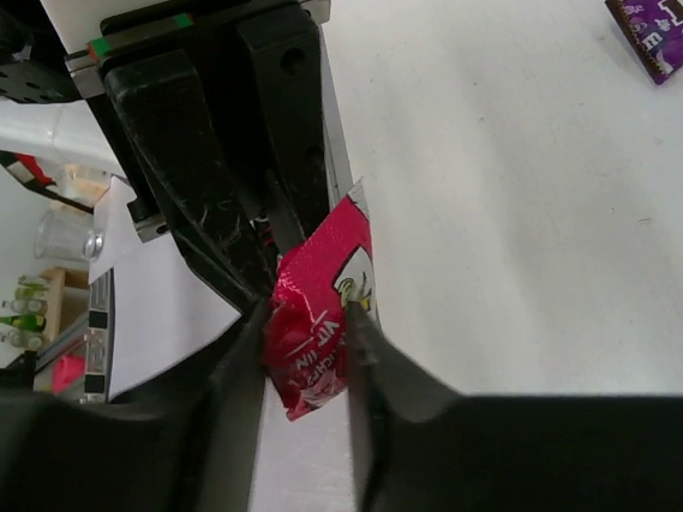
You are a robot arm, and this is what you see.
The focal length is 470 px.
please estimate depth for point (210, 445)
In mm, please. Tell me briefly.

Roughly 68 millimeters.

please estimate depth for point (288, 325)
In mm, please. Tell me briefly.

Roughly 135 millimeters.

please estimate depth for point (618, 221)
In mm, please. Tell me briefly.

Roughly 290 millimeters.

